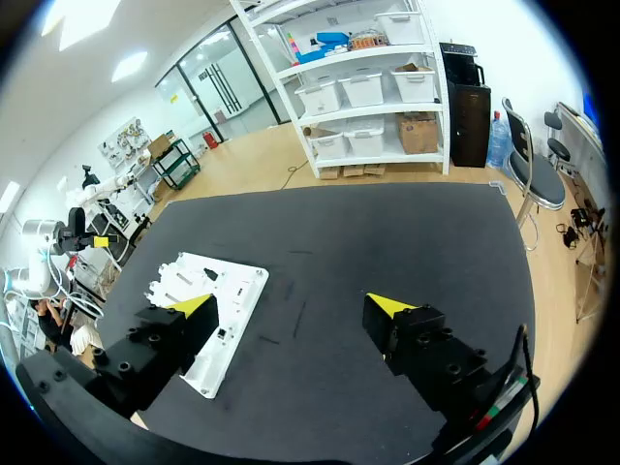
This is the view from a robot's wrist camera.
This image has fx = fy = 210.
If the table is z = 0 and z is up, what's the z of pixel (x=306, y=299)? ~0.0 in
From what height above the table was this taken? ~11.0 in
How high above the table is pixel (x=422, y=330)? ~7.7 in
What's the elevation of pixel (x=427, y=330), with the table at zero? ~7.6 in
